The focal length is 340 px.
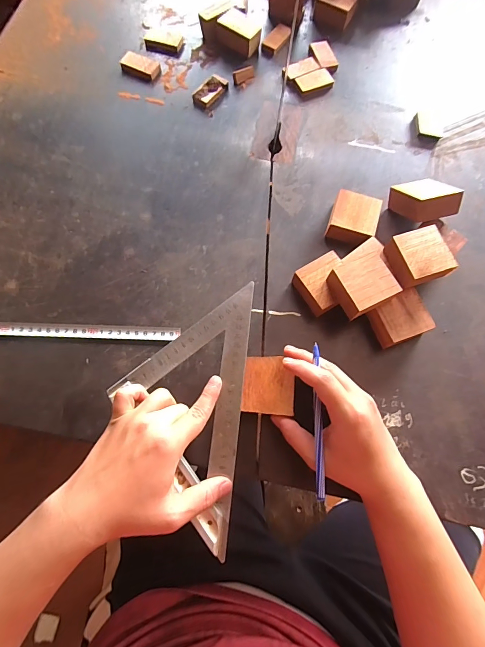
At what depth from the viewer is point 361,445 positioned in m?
0.29

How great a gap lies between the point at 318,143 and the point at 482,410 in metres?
0.40

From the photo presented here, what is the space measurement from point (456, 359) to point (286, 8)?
651 mm

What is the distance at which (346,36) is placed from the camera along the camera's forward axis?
550mm

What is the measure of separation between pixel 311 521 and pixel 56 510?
45.2cm

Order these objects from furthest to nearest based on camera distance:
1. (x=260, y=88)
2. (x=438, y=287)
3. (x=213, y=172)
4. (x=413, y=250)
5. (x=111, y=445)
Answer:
(x=260, y=88)
(x=213, y=172)
(x=438, y=287)
(x=413, y=250)
(x=111, y=445)

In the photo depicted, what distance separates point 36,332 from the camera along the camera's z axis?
383mm

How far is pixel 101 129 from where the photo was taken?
0.47m

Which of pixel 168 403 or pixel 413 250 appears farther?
pixel 413 250

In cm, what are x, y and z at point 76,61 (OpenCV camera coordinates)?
(-25.3, -39.7, 50.9)

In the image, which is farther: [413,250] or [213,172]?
[213,172]

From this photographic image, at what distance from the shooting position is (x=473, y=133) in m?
0.50

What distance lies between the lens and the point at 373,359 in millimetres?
388

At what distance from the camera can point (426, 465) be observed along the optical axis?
353 millimetres

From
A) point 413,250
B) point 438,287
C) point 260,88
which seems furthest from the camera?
point 260,88

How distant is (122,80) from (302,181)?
1.021ft

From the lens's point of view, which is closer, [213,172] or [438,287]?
[438,287]

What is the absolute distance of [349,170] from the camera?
1.539 feet

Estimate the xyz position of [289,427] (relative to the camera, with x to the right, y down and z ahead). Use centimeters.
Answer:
(4.6, 10.4, 33.5)

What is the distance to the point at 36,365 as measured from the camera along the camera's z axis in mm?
372

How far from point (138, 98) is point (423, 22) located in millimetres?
503

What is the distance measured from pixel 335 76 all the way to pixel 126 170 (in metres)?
0.36

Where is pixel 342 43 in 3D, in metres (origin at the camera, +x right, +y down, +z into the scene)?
(0.162, -0.453, 0.544)
